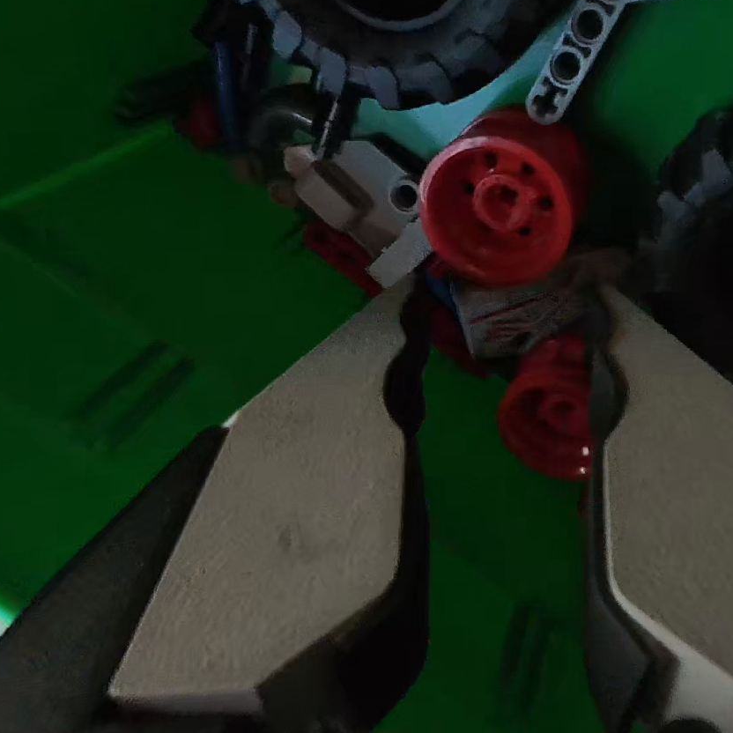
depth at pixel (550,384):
15.4 cm
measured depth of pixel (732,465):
8.0 cm
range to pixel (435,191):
13.6 cm
